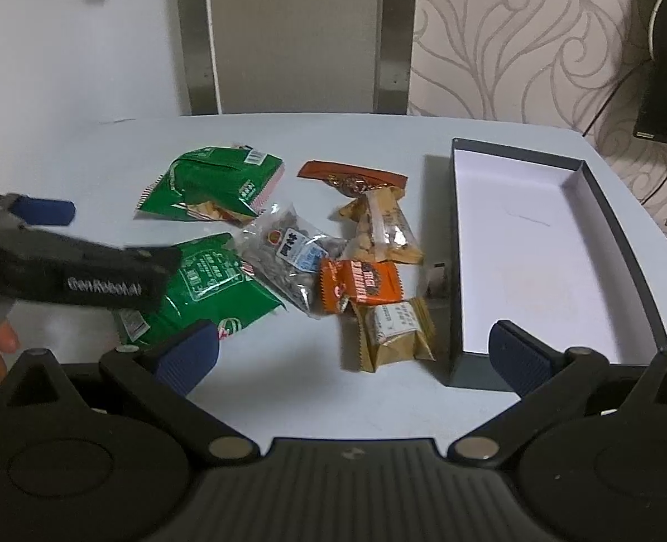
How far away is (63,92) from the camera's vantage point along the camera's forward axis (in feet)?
1.785

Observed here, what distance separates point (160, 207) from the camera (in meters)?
0.390

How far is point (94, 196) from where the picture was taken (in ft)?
1.459

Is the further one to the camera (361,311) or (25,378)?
(361,311)

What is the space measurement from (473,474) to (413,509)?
0.011 metres

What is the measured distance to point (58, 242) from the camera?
158 millimetres

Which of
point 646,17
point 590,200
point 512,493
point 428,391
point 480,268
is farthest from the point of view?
point 646,17

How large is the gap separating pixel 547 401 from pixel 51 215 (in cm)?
30.1

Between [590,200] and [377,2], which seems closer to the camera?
[590,200]

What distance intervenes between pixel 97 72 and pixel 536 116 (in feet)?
2.764

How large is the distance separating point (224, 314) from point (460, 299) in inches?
6.46

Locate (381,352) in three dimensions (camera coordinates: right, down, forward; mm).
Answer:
(31, 54, 271)

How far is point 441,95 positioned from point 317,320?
0.549 m

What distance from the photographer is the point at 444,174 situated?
479 mm

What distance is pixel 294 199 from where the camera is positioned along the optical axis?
439mm

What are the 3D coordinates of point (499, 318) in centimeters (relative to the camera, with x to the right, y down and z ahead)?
(13.3, 4.0, 31.6)

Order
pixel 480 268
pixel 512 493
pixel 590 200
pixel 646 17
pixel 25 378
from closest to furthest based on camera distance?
pixel 512 493 → pixel 25 378 → pixel 480 268 → pixel 590 200 → pixel 646 17

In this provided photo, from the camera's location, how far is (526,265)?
0.358 metres

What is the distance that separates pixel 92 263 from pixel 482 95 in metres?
0.713

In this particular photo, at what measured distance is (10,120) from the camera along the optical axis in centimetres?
43.7

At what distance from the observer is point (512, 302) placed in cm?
32.7

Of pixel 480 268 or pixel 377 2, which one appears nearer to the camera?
pixel 480 268

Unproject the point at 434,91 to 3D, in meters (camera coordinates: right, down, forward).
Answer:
(0.181, -0.320, 0.684)
